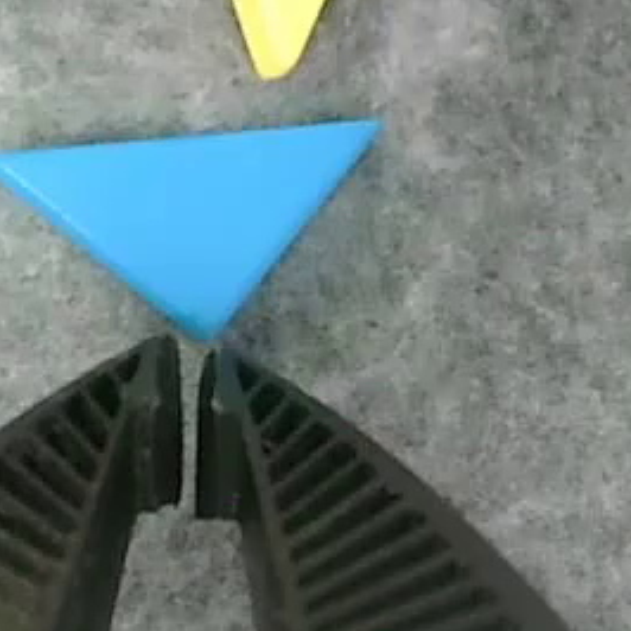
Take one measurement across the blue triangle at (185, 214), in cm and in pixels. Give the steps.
Real size ≈ 2.4 cm
Endpoints: (179, 136), (196, 340)
Size in the image = √((196 − 179)² + (340 − 136)²) = 205 px
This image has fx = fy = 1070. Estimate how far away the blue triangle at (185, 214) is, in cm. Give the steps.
Distance from the camera = focal length × real size ÷ size in the image = 1070 × 2.4 ÷ 205 = 12.5 cm
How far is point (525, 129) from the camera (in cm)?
13.9
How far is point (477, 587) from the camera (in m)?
0.090
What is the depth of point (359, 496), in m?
0.100
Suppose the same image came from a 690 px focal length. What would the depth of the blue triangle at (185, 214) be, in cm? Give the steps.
Distance from the camera = focal length × real size ÷ size in the image = 690 × 2.4 ÷ 205 = 8.1 cm
